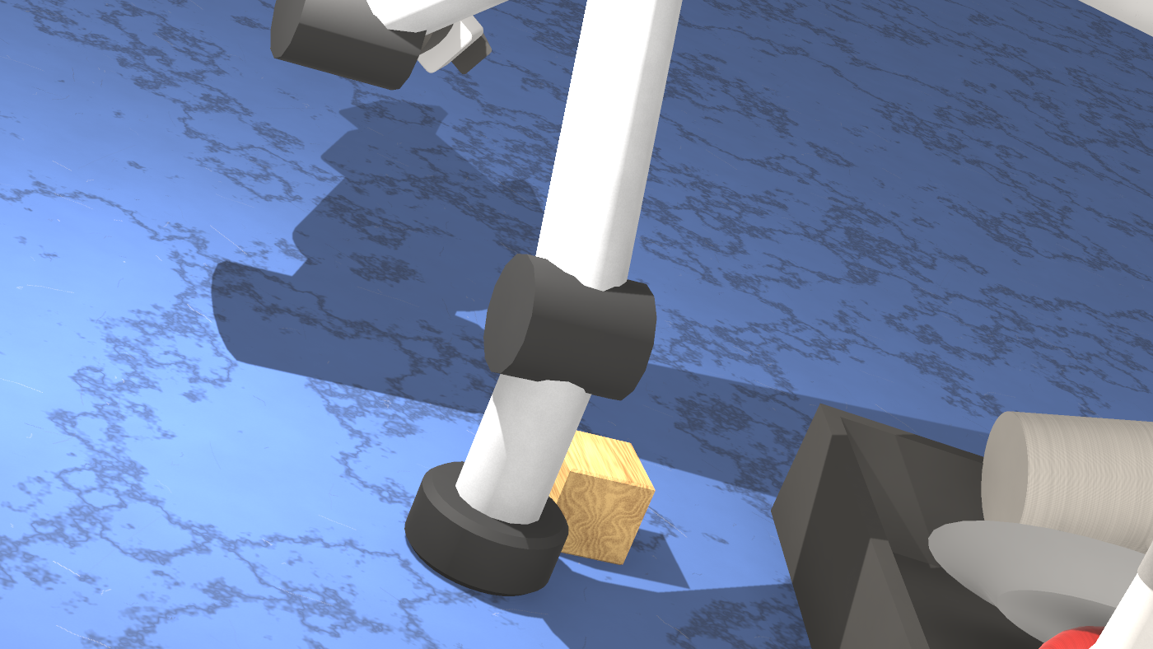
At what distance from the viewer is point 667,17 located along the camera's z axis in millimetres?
1155

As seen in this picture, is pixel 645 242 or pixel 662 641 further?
pixel 645 242

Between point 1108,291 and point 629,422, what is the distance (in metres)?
0.827

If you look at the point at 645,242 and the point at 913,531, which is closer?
the point at 913,531

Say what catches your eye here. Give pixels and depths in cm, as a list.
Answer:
- block [601,497]: 123.1 cm

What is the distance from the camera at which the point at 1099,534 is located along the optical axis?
132.2 cm

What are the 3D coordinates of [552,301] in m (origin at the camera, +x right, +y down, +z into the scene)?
(-0.012, -0.011, 1.120)

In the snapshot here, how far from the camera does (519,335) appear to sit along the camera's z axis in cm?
112.3

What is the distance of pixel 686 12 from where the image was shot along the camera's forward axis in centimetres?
250.2

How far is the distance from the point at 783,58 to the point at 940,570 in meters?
1.162

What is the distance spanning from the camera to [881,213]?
2074 millimetres

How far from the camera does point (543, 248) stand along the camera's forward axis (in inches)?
45.16

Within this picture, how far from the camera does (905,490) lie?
1383 mm

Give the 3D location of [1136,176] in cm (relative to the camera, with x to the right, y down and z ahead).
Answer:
(62.3, -16.4, 260.1)

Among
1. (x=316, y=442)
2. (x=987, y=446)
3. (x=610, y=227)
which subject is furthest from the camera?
(x=987, y=446)

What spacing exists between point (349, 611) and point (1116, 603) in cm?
38.8

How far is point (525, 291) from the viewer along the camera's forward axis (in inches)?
44.45

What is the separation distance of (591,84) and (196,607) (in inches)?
12.48
